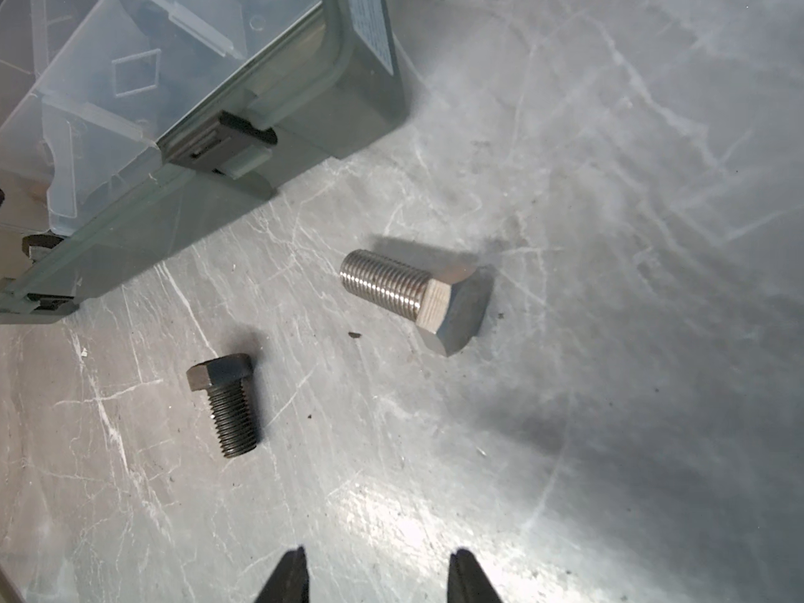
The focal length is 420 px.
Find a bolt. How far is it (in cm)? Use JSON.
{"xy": [442, 303], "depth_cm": 11.9}
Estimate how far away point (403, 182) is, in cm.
15.3
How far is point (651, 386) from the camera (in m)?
0.11
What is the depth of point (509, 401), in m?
0.13
